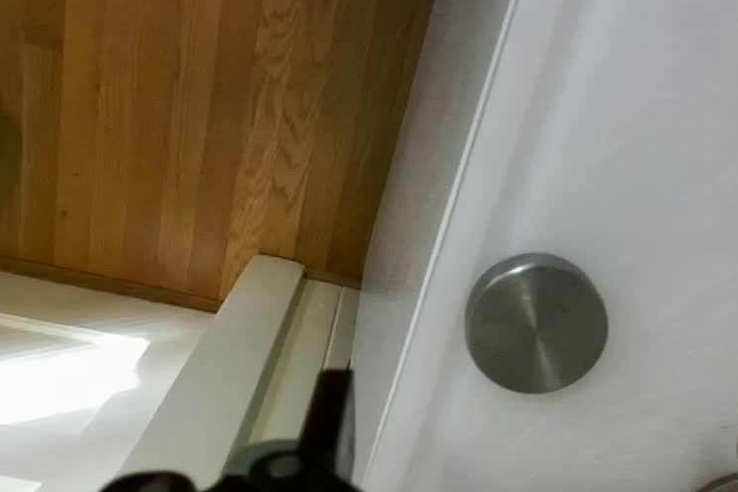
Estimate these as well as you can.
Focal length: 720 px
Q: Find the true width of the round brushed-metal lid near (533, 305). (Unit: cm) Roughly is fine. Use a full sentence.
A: From the image, the width of the round brushed-metal lid near (533, 305) is estimated at 4 centimetres.
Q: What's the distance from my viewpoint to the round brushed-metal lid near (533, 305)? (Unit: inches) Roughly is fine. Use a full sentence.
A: From where the picture was taken, the round brushed-metal lid near (533, 305) is about 9 inches away.
